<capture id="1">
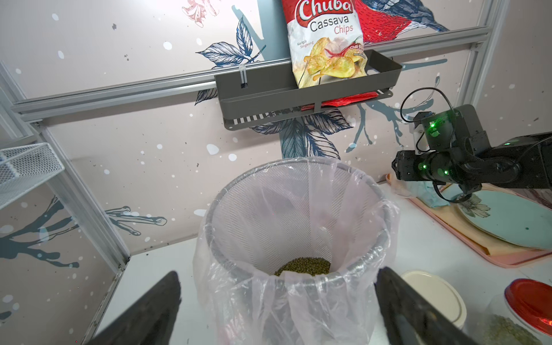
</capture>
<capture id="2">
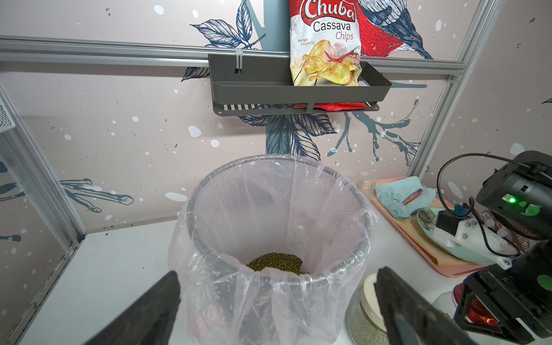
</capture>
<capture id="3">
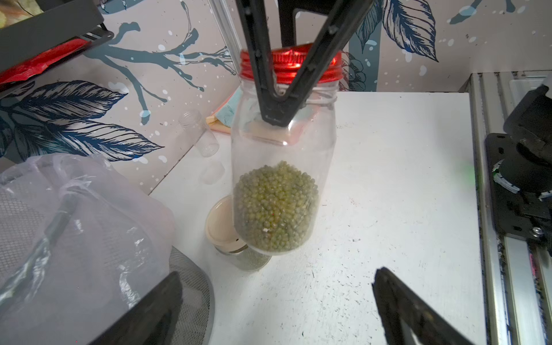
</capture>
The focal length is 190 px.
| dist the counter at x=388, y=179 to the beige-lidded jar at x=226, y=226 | 31.9 cm. |
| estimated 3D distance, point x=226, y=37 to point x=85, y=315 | 81.1 cm. |
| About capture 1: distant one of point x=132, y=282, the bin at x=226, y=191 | Point x=132, y=282. |
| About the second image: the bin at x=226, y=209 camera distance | 33.7 cm. |
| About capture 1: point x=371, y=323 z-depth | 21.5 cm. |
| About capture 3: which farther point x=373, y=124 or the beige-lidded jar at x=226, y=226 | Point x=373, y=124. |
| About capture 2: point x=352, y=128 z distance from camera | 67.6 cm. |
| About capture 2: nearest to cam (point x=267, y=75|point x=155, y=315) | Point x=155, y=315. |
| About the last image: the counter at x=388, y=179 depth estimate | 38.5 cm. |
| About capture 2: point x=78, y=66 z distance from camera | 39.8 cm. |
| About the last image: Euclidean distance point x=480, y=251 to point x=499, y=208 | 7.4 cm. |
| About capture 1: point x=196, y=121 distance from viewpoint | 52.1 cm. |
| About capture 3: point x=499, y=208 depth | 29.7 cm. |
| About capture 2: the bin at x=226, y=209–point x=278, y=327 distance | 20.6 cm. |
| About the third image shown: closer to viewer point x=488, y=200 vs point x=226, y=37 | Point x=488, y=200. |
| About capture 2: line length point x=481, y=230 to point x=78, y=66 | 76.2 cm. |
